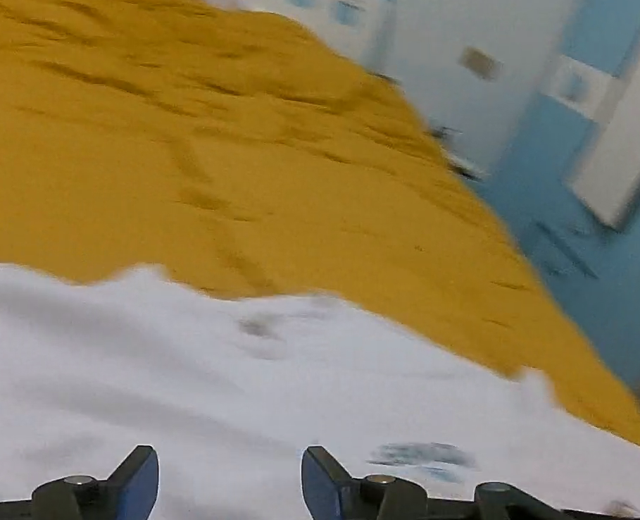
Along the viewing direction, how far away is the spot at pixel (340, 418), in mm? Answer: Approximately 358 mm.
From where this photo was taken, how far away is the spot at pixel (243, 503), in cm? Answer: About 24.4 cm.
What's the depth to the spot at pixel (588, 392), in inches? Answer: 24.0 in.
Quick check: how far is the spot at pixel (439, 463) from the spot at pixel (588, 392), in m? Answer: Roughly 0.366 m in a straight line.
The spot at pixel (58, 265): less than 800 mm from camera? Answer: yep
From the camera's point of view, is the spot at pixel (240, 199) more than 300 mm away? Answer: yep
